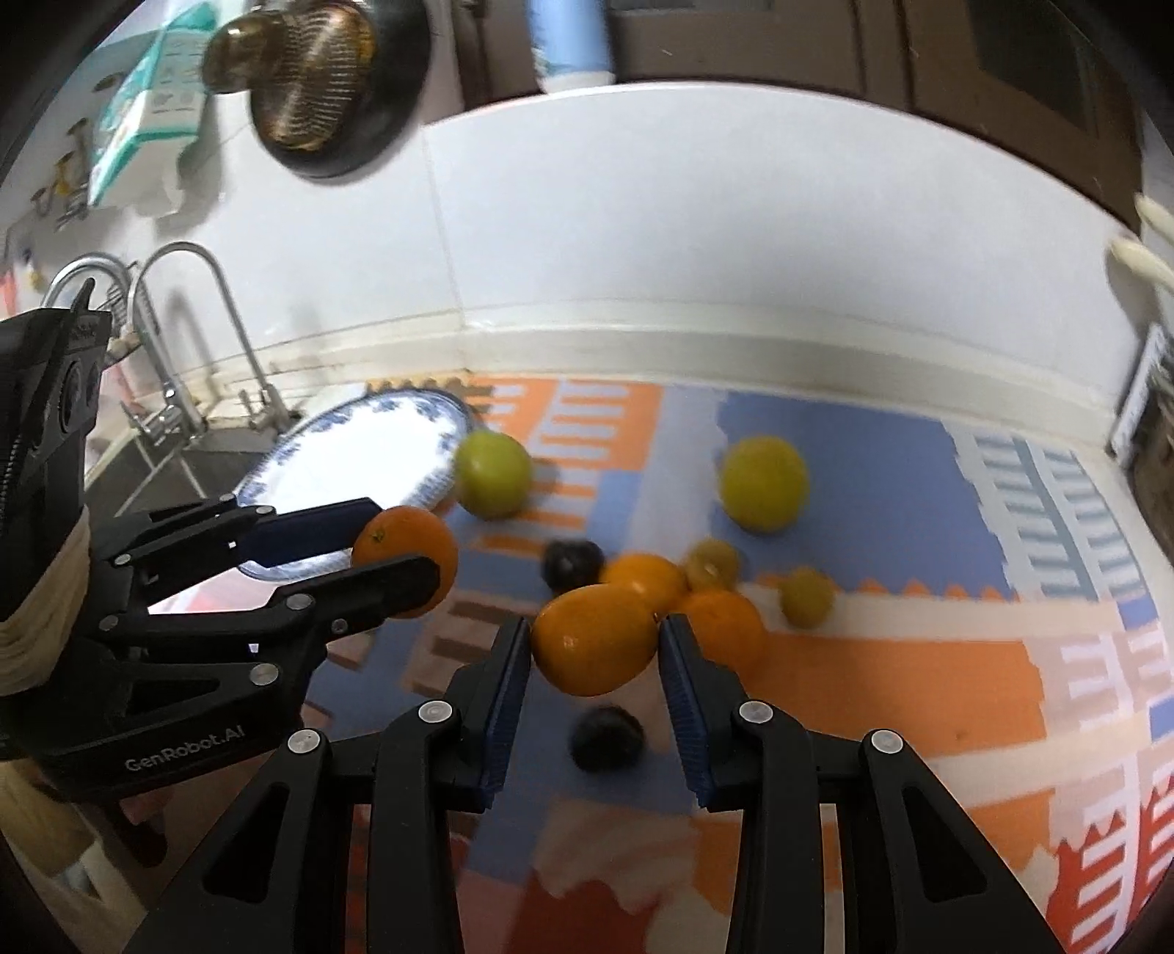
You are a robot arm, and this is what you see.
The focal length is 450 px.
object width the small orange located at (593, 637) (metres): 0.033
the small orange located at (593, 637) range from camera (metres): 0.111
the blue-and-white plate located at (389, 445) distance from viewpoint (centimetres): 32.8
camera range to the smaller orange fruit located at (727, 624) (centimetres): 16.0
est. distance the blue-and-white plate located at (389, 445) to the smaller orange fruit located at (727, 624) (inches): 11.2
